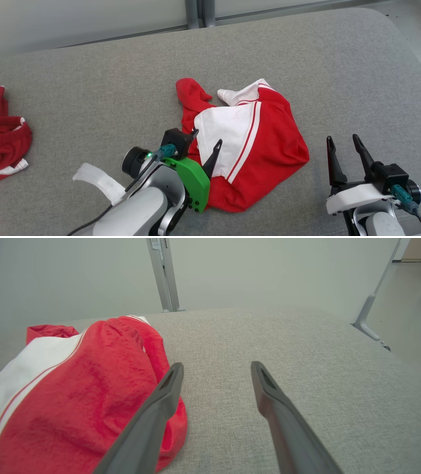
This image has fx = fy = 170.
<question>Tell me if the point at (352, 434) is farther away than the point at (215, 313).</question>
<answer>nope</answer>
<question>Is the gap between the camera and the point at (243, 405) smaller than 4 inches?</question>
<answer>nope</answer>
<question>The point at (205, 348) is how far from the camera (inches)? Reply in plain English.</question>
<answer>10.7 inches or so.</answer>
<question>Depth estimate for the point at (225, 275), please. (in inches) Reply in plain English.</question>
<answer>The depth is 25.4 inches.</answer>
